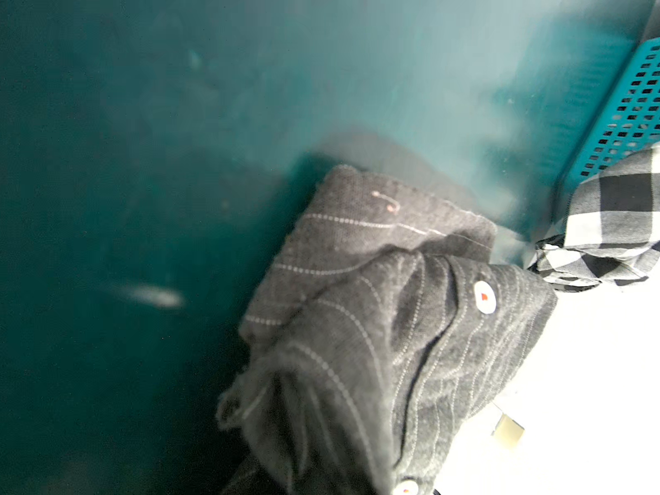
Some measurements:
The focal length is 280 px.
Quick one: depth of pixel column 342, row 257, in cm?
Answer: About 7.9 centimetres
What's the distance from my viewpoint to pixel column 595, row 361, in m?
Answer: About 0.571 metres
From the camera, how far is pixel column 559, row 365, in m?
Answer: About 0.590 metres
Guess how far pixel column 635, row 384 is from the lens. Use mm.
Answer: About 549 millimetres
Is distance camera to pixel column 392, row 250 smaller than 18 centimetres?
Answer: Yes
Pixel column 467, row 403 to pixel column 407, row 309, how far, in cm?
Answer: About 6.7 centimetres
